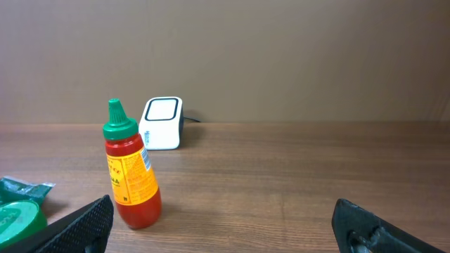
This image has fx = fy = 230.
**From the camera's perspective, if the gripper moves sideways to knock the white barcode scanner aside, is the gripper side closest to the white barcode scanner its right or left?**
left

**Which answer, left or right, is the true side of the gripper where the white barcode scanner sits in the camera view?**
left

